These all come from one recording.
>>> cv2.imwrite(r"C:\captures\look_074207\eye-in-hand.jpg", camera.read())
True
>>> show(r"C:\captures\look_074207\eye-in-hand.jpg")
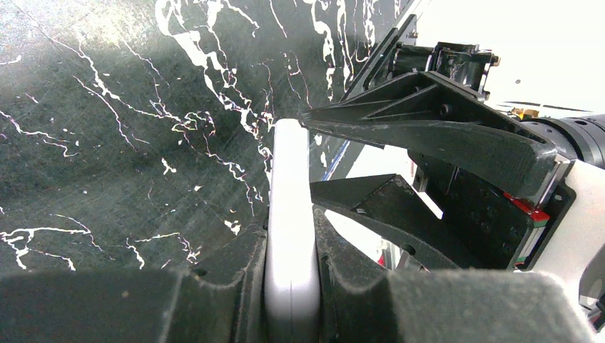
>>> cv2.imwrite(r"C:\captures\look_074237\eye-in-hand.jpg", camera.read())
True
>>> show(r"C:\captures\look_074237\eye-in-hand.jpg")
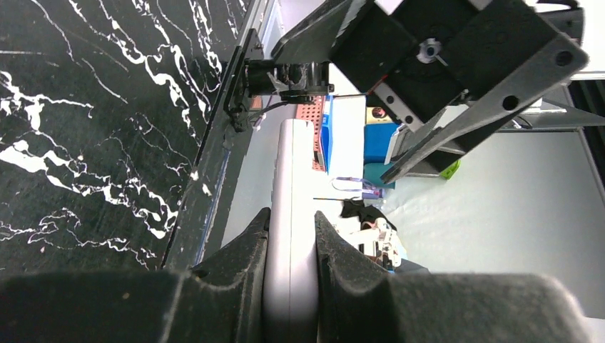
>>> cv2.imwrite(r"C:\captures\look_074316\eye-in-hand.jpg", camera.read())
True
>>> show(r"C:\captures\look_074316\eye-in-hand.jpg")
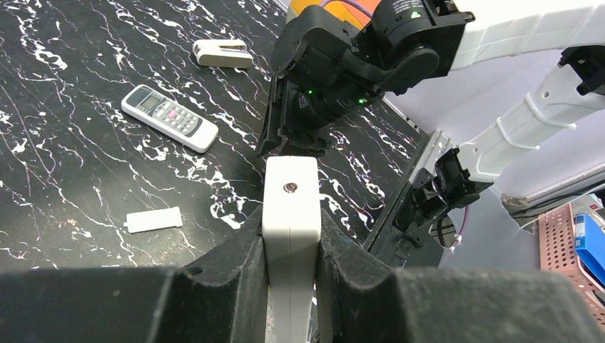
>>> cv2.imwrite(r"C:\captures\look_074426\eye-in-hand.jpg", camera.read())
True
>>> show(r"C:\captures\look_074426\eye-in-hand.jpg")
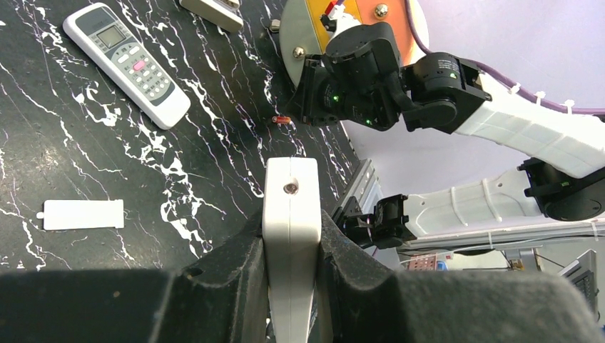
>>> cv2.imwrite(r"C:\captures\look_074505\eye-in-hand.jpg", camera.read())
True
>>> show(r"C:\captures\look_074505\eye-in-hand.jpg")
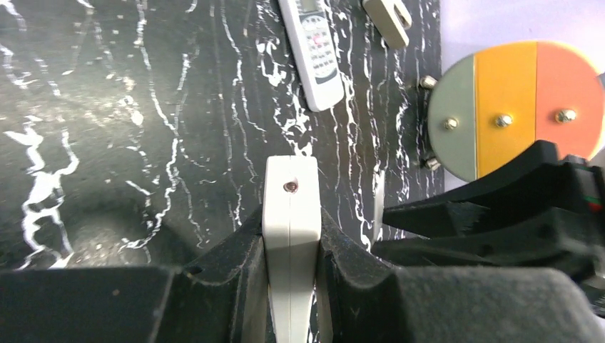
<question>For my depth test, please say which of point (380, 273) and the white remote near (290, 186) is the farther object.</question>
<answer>the white remote near (290, 186)</answer>
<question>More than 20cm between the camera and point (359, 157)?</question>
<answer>yes</answer>
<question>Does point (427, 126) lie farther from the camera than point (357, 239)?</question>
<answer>yes</answer>
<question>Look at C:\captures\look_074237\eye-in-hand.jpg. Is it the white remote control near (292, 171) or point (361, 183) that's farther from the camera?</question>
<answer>point (361, 183)</answer>
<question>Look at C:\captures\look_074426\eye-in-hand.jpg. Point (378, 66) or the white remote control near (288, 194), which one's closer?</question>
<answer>the white remote control near (288, 194)</answer>
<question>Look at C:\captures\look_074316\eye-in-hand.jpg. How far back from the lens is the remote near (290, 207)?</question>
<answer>10.4cm</answer>
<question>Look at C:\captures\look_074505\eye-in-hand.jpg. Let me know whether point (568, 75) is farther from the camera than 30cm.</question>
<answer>yes</answer>
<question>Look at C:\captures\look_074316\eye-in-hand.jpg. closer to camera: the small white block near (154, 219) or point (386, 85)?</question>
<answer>point (386, 85)</answer>
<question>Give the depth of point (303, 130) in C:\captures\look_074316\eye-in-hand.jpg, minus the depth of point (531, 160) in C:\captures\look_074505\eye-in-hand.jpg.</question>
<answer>22.0cm</answer>
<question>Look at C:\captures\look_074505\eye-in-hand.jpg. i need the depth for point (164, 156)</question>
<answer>21.2cm</answer>
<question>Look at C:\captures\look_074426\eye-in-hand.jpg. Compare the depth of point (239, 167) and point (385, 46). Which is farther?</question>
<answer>point (239, 167)</answer>
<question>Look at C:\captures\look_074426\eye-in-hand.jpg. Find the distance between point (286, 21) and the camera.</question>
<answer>55.1cm</answer>
